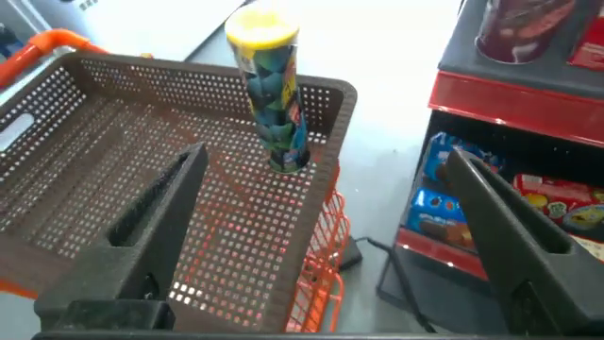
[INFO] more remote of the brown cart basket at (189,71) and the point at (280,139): The brown cart basket at (189,71).
